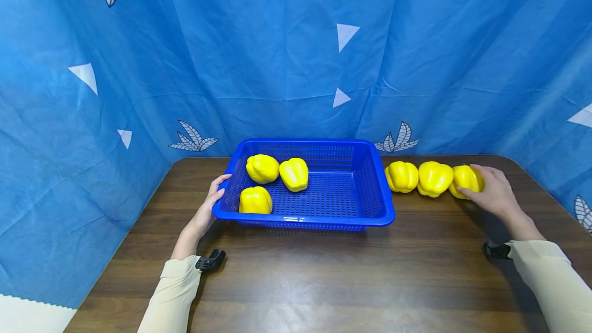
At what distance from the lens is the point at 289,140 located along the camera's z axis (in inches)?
24.70

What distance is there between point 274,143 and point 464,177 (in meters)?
0.470

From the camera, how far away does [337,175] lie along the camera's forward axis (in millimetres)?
616

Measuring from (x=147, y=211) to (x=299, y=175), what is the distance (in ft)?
1.301

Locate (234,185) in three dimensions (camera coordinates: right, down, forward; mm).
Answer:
(-140, 47, 505)

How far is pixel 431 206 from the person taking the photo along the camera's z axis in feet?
1.775

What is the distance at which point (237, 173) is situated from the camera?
0.528 metres

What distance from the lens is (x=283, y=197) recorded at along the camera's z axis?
569 millimetres

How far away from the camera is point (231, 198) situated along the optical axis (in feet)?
1.604

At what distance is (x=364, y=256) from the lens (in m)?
0.455

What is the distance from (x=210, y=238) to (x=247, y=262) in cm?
11.1

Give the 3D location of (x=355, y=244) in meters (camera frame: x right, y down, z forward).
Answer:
(0.126, 0.183, 0.478)

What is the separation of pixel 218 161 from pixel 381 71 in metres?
0.508

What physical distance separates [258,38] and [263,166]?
11.59 inches

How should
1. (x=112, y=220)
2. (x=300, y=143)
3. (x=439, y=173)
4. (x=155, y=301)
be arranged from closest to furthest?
(x=155, y=301), (x=112, y=220), (x=439, y=173), (x=300, y=143)

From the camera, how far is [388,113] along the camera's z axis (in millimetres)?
557

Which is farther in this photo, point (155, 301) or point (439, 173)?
point (439, 173)

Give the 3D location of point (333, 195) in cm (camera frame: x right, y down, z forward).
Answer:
(9.5, 8.0, 56.8)

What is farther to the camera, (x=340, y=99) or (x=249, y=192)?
(x=340, y=99)

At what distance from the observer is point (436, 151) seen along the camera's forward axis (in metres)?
0.667

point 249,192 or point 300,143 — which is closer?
point 249,192

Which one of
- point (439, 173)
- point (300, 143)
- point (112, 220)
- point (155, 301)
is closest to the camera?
point (155, 301)

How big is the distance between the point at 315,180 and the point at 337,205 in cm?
9.8
